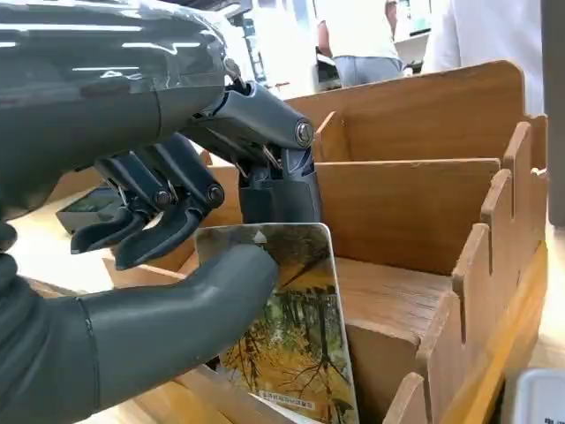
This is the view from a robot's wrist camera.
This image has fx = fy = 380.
What depth would a depth sensor at the camera report for the point at (499, 103), in centimeters? A rough figure will do.
18 cm

Range to the point at (471, 106), in centimeters? A rough figure will do.
19 cm

What's the depth of the point at (485, 81) in this frame, in centimeters? A rough figure will do.
18 cm

How far off is the point at (461, 123) from whoever took this picture, in centimeters? A rough figure will do.
20 cm

Could you estimate how far the point at (360, 112) is from the camera, in centimeters? A rough figure will do.
23 cm

What distance separates the point at (360, 112) from the point at (485, 81), in centimeters? A rough figure will do.
7 cm

